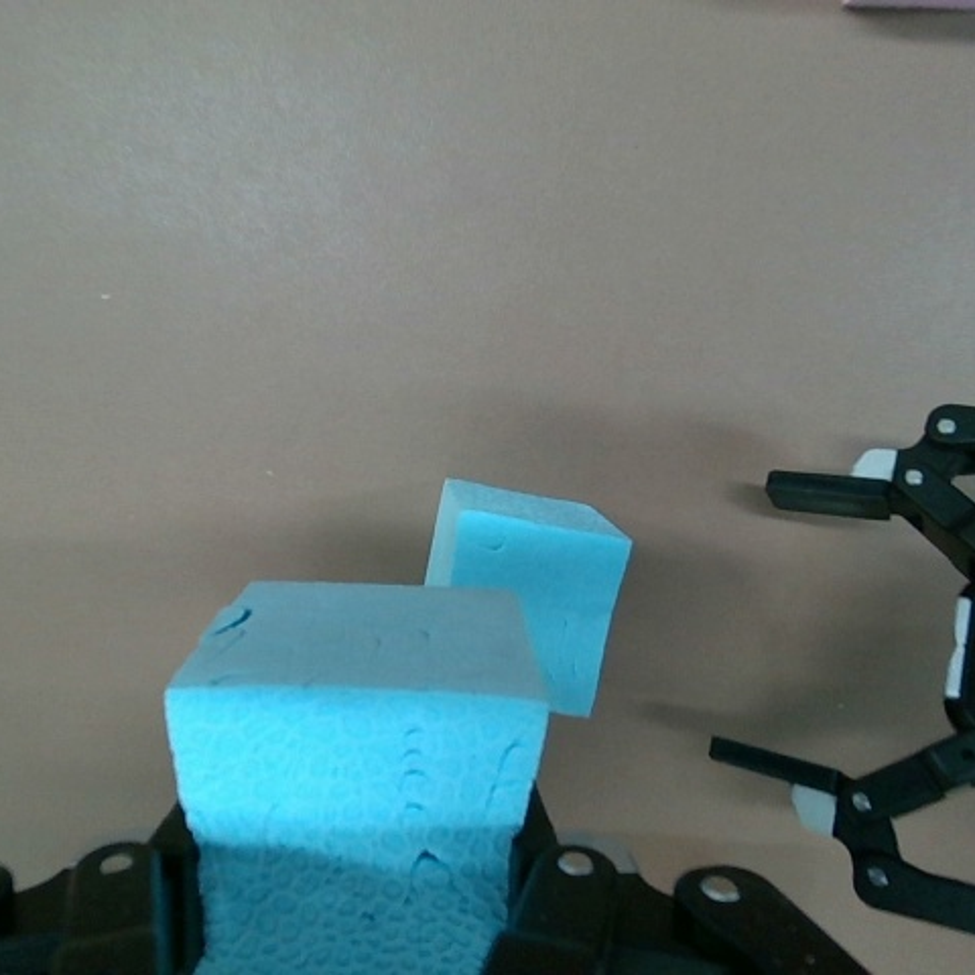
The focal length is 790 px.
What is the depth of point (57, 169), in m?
0.273
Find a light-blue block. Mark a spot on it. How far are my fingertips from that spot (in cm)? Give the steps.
Where the fingertips would meet: at (367, 794), depth ≈ 16.4 cm
Light-blue block: at (358, 726), depth ≈ 12.5 cm
Ahead = object depth - fingertip depth = 12.5 - 16.4 = -3.9 cm
Right of the fingertips ≈ 0.1 cm
Down from the fingertips ≈ -2.6 cm
Distance = √(ahead² + right² + down²) = √((-3.9)² + 0.1² + (-2.6)²) = 4.7 cm
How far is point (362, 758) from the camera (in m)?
0.126
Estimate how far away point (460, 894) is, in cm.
13.3
